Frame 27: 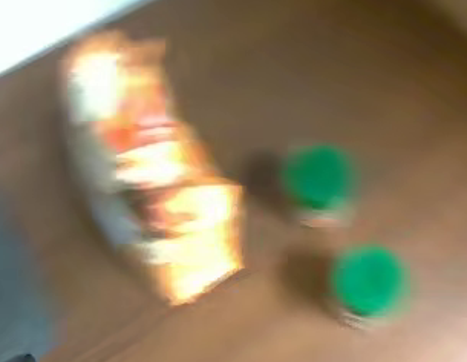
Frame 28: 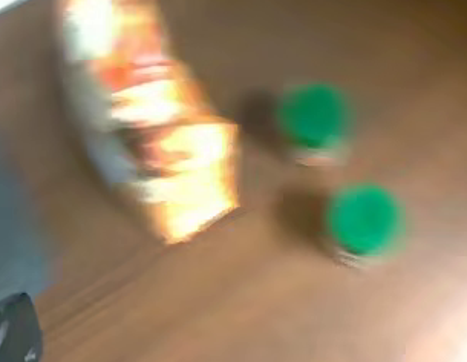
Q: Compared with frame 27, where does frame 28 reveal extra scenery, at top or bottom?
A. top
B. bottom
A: B
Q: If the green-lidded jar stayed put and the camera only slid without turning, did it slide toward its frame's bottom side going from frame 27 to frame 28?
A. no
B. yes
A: B
